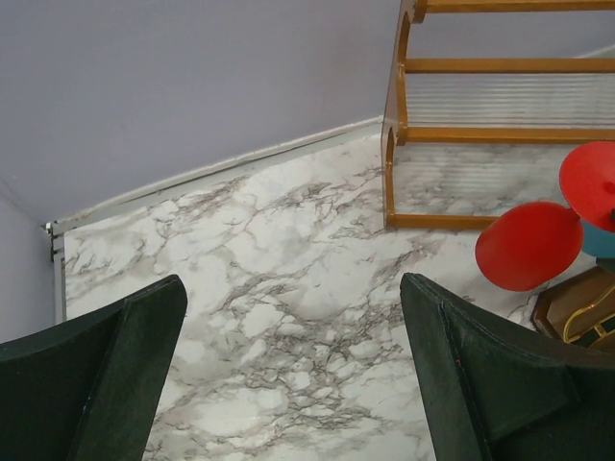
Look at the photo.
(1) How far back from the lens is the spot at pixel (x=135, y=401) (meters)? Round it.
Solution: 0.11
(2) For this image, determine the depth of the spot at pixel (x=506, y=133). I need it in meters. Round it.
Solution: 0.44
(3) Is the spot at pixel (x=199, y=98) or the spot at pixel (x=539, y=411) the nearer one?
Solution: spot at pixel (x=539, y=411)
